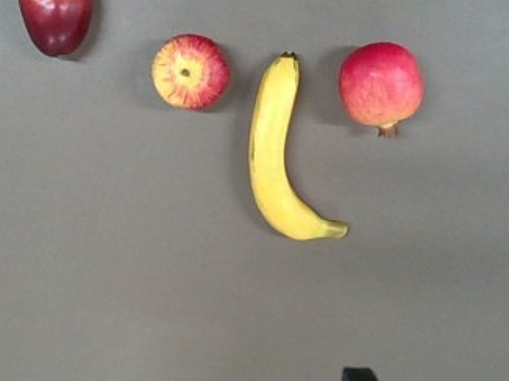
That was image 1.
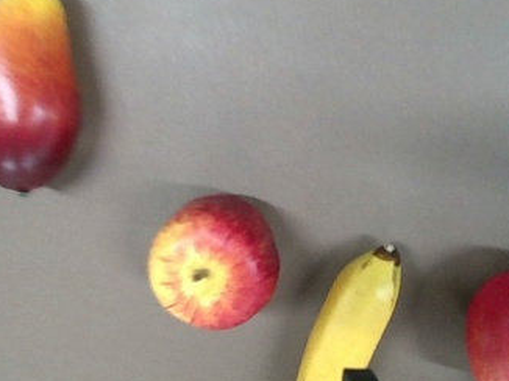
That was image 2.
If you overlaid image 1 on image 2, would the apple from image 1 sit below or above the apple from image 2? above
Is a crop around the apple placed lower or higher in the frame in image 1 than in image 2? higher
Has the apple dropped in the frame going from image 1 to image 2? yes
